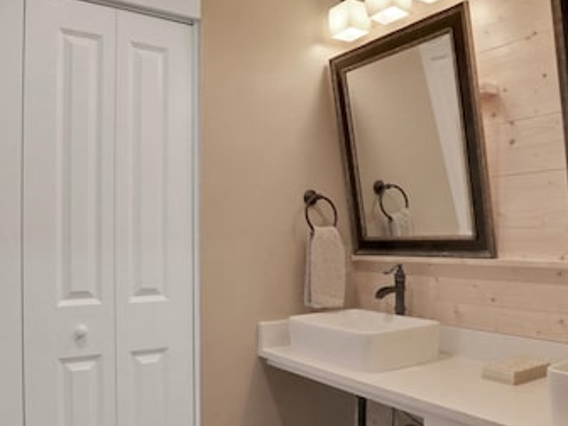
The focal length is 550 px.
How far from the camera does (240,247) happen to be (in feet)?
7.24

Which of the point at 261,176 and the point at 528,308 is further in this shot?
the point at 261,176

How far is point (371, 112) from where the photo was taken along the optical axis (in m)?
2.35

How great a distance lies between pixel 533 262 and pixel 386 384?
63 cm

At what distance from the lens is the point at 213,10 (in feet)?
7.13

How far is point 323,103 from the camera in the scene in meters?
2.48

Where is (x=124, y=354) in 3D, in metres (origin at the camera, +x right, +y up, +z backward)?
(-0.57, -0.51, -1.94)

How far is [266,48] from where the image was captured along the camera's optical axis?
2.31 m

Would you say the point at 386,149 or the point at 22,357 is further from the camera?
the point at 386,149

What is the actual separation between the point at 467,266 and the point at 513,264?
0.68 ft

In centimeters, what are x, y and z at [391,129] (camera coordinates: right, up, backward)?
(44, 34, -228)

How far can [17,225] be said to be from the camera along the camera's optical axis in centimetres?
177

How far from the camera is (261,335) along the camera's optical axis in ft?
7.30

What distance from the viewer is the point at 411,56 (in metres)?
2.15

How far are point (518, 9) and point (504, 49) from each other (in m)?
0.13

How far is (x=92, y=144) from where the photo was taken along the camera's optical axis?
6.28ft

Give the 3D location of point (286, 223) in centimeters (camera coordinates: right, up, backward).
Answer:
(1, -5, -234)

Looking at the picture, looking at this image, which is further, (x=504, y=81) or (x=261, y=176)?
(x=261, y=176)

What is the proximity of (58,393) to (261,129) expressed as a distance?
1.25m

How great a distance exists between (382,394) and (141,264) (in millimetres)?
961

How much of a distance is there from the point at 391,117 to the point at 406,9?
40 cm
